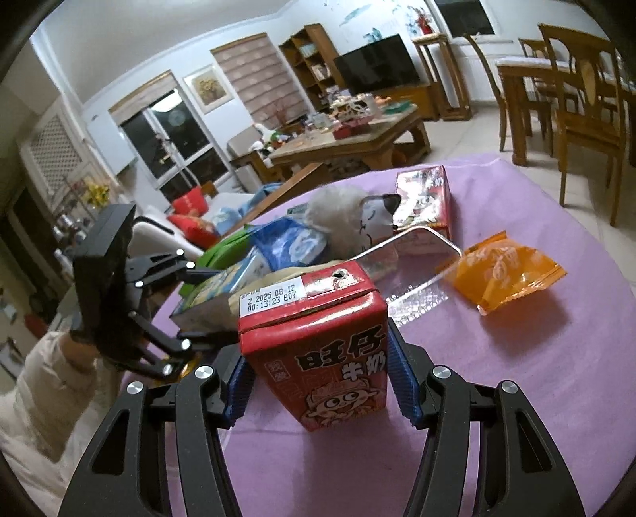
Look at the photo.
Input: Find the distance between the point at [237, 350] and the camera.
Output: Around 9.2cm.
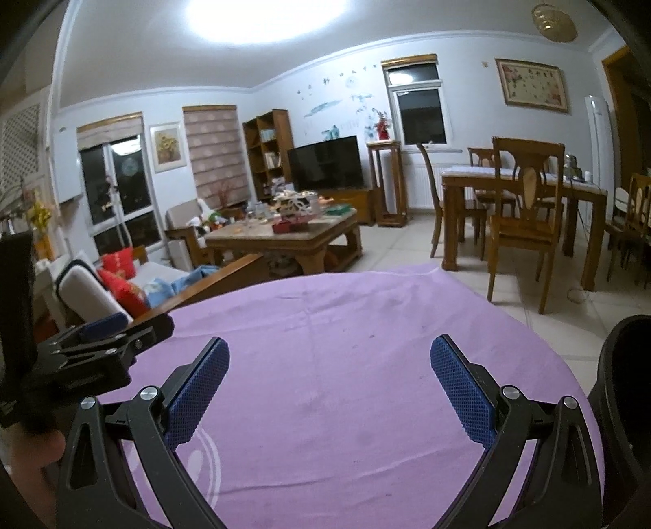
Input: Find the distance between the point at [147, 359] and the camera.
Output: Around 25.9cm.
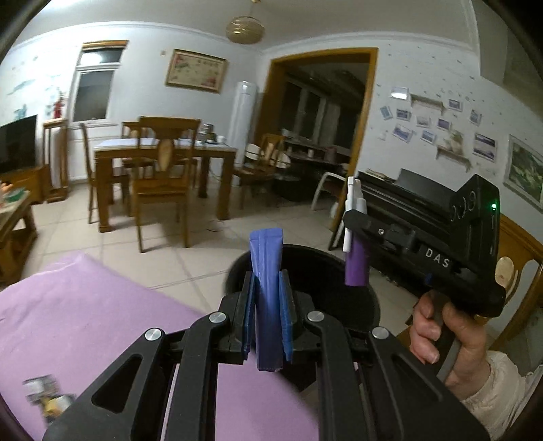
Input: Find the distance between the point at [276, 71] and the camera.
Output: Around 307.0cm.
